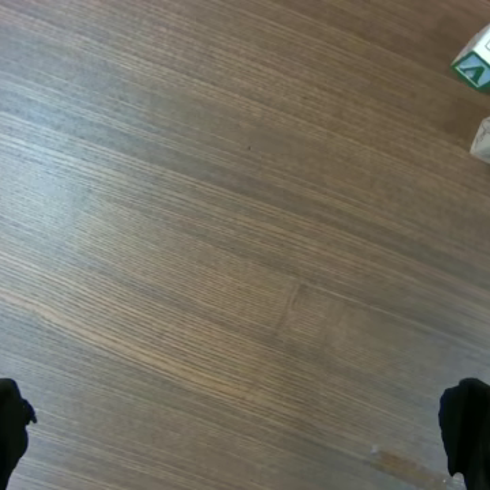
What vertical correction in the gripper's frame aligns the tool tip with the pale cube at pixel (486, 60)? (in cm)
Up 5.4 cm
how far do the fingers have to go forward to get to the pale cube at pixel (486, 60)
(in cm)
25.9 cm
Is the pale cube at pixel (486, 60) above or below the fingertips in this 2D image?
Above
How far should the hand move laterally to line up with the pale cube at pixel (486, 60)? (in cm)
Right 17.1 cm
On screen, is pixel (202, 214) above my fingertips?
Yes
